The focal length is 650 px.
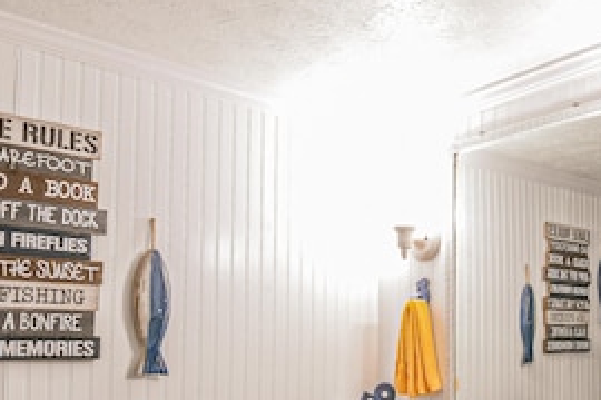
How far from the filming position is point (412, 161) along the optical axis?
8.66ft

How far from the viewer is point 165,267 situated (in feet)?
7.20

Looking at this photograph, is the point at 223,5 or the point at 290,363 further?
the point at 290,363

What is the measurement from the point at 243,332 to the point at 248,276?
21 cm

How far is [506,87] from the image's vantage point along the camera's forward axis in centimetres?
230

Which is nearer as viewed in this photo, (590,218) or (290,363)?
(590,218)

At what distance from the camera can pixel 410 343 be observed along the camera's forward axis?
95.1 inches

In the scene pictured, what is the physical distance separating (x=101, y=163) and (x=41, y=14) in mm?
442

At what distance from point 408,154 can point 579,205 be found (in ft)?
2.69

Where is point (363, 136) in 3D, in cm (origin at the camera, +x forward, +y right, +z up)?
(279, 27, 25)

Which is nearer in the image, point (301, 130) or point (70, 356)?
point (70, 356)

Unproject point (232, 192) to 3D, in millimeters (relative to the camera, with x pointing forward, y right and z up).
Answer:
(2399, -239, 15)

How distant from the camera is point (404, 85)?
2.43 m

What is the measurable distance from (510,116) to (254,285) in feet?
3.59

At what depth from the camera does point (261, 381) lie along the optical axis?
92.1 inches

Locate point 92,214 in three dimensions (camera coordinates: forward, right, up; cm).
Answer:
(208, -64, -6)

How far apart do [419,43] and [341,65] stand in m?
0.30

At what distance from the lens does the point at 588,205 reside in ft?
6.47

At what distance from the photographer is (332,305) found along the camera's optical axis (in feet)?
8.45

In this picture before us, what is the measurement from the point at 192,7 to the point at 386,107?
0.97 m

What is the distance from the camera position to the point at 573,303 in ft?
6.37
